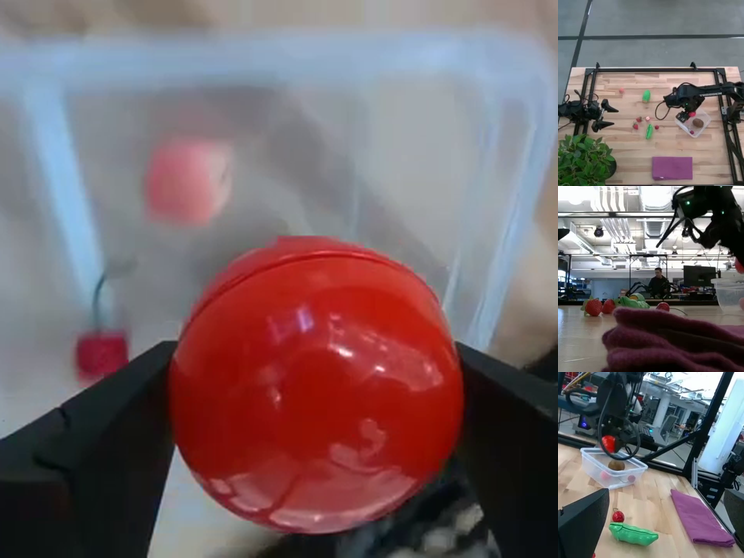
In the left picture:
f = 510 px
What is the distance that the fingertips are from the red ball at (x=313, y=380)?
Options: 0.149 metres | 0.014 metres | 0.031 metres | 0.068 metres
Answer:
0.031 metres
